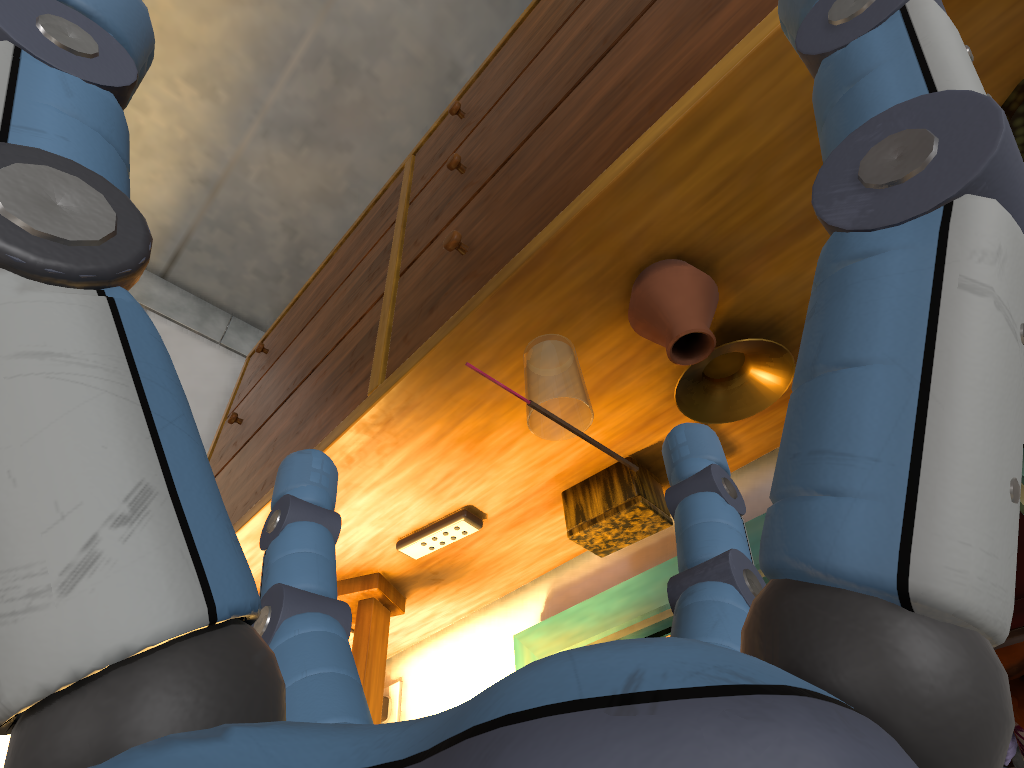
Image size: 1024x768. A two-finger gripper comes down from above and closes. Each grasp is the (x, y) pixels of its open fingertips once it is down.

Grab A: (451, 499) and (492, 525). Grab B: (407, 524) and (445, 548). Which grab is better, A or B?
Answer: B

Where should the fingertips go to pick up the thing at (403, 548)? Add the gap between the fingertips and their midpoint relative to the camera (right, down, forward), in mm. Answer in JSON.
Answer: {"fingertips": [[419, 517], [463, 540]], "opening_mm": 85, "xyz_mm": [-97, 201, 775]}

